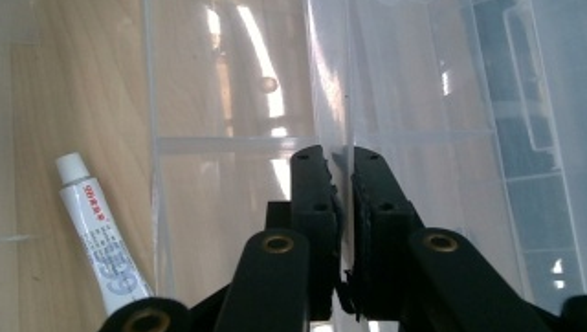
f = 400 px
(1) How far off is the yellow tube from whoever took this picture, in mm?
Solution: No yellow tube in view.
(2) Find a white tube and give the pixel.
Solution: (x=99, y=243)
